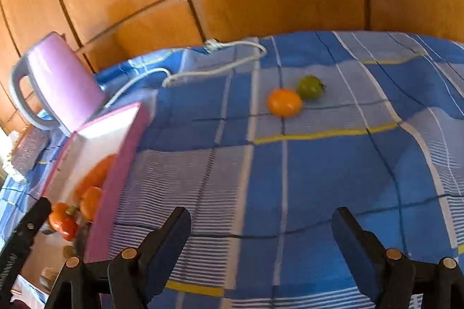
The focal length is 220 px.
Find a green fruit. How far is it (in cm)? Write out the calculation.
Pixel: (311, 88)
Edges: (301, 78), (318, 98)
Apparent size = sqrt((318 - 301)^2 + (98 - 78)^2) = 26 px
Real size ≈ 3.2 cm
Distance = focal length * real size / apparent size = 220 * 3.2 / 26 = 27.1 cm
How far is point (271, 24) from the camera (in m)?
0.431
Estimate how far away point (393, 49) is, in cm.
32.7
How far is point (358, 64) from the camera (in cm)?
30.0
